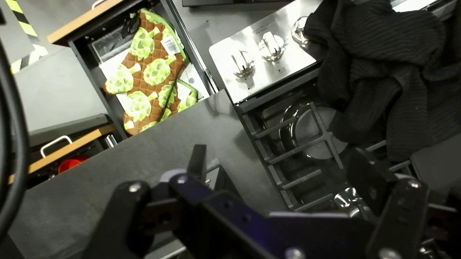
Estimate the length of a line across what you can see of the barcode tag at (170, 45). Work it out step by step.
True size ~ 4.6 cm
Edges: (165, 37), (175, 53)
Size in pixels = sqrt((175 - 165)**2 + (53 - 37)**2) = 19 px
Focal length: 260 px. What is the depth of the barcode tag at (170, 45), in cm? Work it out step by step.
Depth = focal length * true size / size in pixels = 260 * 4.6 / 19 = 62.9 cm
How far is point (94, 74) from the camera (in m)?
0.737
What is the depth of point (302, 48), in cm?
52.0
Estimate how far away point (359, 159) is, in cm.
15.0
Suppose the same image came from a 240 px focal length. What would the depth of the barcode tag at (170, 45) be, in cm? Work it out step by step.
Depth = focal length * true size / size in pixels = 240 * 4.6 / 19 = 58.1 cm
